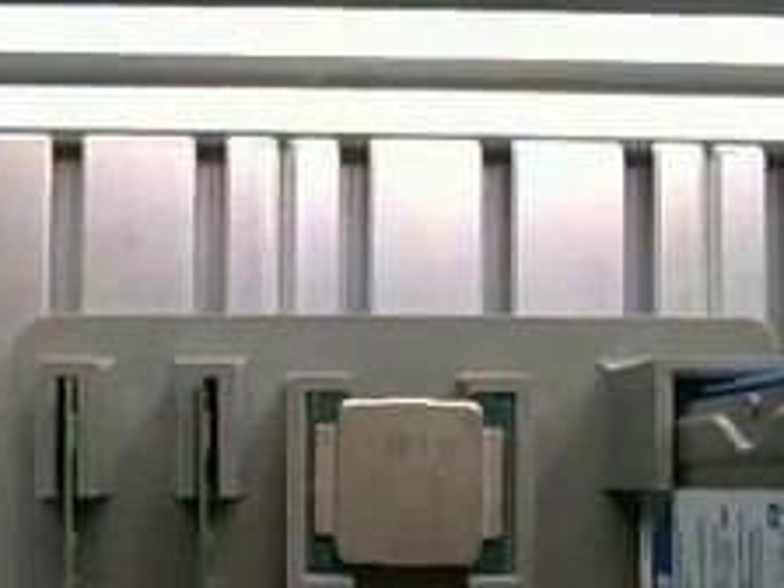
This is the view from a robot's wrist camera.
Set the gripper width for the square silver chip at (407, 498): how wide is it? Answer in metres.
0.045 m.
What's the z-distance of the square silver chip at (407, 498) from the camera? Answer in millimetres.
359 mm.
